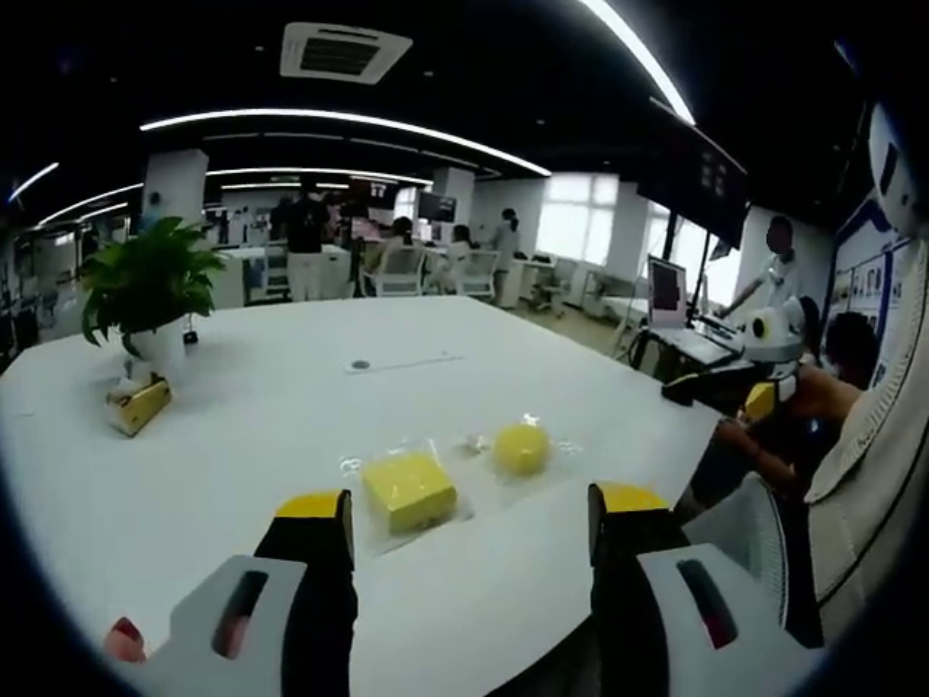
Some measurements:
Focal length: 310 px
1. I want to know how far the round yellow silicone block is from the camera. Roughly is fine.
15 inches
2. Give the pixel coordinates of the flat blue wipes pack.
Not found
